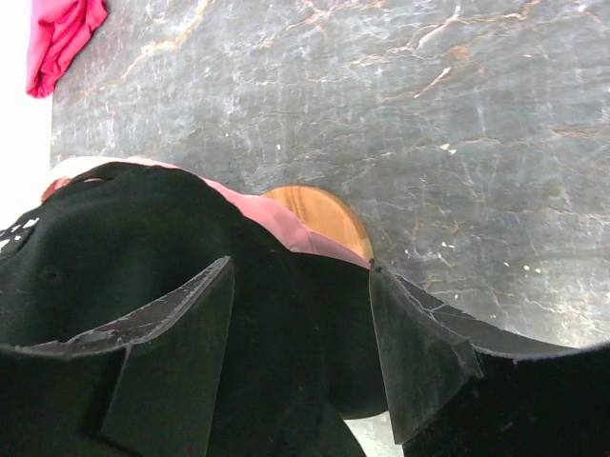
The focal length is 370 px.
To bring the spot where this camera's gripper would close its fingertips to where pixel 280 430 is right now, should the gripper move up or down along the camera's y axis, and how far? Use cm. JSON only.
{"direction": "down", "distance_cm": 6.0}

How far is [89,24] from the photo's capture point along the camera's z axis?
0.515 metres

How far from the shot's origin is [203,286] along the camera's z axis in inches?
4.36

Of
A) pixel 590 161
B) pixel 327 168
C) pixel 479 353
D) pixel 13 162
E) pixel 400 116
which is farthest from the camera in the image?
pixel 13 162

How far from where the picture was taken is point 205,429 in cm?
10.7

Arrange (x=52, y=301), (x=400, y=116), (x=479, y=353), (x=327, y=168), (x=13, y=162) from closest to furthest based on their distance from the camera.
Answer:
(x=479, y=353) < (x=52, y=301) < (x=400, y=116) < (x=327, y=168) < (x=13, y=162)

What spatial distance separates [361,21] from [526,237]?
9.01 inches

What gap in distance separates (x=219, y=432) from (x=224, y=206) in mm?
91

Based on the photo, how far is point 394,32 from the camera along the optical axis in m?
0.314

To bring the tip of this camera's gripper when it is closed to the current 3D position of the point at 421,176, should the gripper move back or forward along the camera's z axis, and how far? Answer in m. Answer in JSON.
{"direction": "forward", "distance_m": 0.159}

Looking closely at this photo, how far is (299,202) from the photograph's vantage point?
1.130 ft

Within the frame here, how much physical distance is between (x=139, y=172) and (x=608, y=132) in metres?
0.291

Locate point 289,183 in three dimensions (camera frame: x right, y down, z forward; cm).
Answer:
(-1.6, -4.7, 37.6)

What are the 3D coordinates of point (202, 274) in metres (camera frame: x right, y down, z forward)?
(-0.034, 0.015, 0.124)

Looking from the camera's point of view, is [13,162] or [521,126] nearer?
[521,126]

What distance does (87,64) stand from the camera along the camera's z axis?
1.799 feet

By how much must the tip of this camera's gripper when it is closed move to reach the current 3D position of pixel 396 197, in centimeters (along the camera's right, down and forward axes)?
(8.1, -4.5, 17.1)

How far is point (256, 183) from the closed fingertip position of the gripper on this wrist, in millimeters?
260

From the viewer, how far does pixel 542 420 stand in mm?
48

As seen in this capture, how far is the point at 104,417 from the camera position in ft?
0.189

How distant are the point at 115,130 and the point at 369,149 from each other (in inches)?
14.98

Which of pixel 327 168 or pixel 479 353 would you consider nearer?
pixel 479 353

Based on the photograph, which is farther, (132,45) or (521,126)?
(132,45)

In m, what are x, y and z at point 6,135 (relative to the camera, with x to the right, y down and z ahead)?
(-0.506, -0.160, 0.624)

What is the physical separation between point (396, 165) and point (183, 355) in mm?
270

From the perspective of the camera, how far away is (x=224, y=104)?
0.414m

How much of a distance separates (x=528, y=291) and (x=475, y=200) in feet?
0.256
